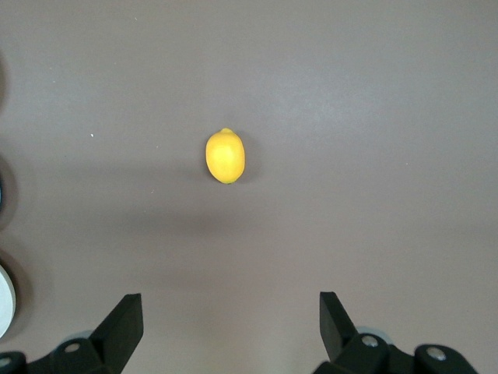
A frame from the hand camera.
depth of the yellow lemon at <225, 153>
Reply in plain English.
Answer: Maybe 48 centimeters.
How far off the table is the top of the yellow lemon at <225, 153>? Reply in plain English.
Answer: It reaches 6 centimeters.
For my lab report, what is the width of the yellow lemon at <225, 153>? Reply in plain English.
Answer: Looks like 6 centimeters.
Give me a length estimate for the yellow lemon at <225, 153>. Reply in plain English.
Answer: I'd guess 9 centimeters.
